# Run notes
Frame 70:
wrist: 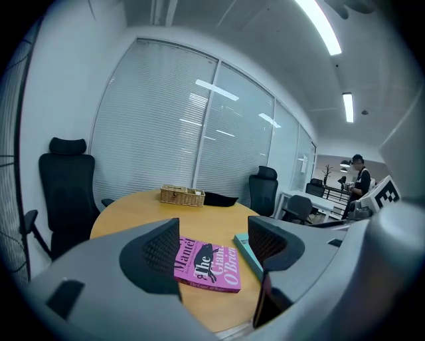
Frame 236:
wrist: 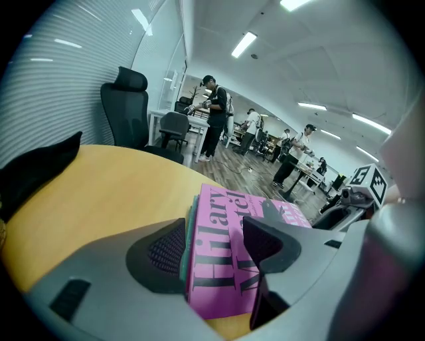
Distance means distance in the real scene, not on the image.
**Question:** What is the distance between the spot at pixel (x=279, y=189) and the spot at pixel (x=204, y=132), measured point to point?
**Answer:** 2180 millimeters

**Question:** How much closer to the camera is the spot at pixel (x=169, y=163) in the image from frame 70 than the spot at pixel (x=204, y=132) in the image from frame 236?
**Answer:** 765 millimeters

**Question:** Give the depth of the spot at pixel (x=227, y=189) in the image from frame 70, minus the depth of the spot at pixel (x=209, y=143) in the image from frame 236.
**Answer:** -746 millimeters

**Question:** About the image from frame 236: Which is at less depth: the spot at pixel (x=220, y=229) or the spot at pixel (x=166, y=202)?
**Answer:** the spot at pixel (x=220, y=229)

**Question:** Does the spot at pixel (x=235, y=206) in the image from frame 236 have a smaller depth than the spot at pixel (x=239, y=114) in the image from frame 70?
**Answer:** yes

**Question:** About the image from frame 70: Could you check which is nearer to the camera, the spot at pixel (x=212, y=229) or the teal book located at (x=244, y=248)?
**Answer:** the teal book located at (x=244, y=248)

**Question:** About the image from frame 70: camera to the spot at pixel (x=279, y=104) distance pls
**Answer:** 1400 millimeters

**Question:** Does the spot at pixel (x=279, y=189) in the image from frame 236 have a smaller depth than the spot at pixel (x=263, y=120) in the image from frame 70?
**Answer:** no

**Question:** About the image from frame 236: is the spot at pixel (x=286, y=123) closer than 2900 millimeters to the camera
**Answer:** no

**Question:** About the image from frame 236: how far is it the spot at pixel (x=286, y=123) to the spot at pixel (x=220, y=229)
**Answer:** 5422 millimeters

